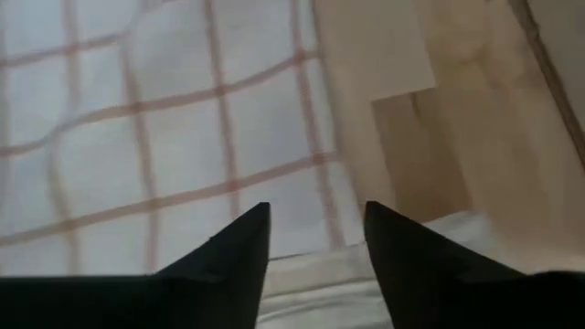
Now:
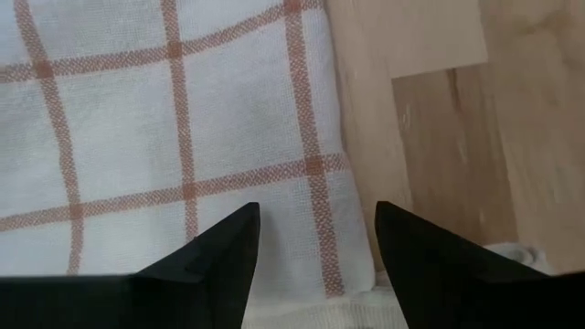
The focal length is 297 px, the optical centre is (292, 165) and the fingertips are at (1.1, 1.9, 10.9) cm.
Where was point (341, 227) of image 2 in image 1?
[339, 201]
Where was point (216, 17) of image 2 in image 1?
[248, 68]
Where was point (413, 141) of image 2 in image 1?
[389, 143]
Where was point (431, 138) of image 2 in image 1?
[402, 140]
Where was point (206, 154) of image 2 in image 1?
[244, 159]
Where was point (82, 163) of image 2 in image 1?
[158, 170]
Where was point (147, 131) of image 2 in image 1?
[203, 146]
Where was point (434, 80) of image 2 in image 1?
[401, 101]
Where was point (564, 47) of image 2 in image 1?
[488, 72]
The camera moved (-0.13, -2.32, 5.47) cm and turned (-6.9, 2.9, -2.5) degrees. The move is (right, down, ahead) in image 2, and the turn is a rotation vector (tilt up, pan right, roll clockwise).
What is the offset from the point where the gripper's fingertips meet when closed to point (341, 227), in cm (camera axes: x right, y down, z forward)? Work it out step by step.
Same point in image 1: (339, 201)
Lens distortion: small
With the camera's turn undone = (339, 201) rotated by (6.9, -2.9, 2.5) degrees = (323, 167)
Shift in y = 167 - 227 = -60 px
Pixels from centre = 167 - 165 = 2 px
Depth = (focal length * move down - pixels from centre * move ahead) / shift = (297 * (-2.32) - 2 * 5.47) / (-60) = (-689.04 - 10.94) / (-60) = -699.98 / (-60) = 11.7 cm
Right of the camera = (x - centre x) * depth / focal length = (341 - 292) * 11.7 / 297 = 1.9 cm
Down from the camera = (y - centre y) * depth / focal length = (227 - 165) * 11.7 / 297 = 2.4 cm
From the fingertips = (right, down, depth) - fingertips = (1.9, 2.4, 11.7) - (1.1, 1.9, 10.9) = (0.8, 0.5, 0.8) cm
Between the fingers? maybe
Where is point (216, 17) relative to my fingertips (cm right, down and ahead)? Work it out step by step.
Same point in image 1: (248, 68)
Lens distortion: small, but the shift is too small to rely on once the turn is undone
Depth by eye: about 13.2 cm
Right of the camera = (x - centre x) * depth / focal length = (216 - 292) * 13.2 / 297 = -3.4 cm
Down from the camera = (y - centre y) * depth / focal length = (17 - 165) * 13.2 / 297 = -6.6 cm
From the fingertips = (right, down, depth) - fingertips = (-3.4, -6.6, 13.2) - (1.1, 1.9, 10.9) = (-4.5, -8.5, 2.3) cm
Between the fingers? no
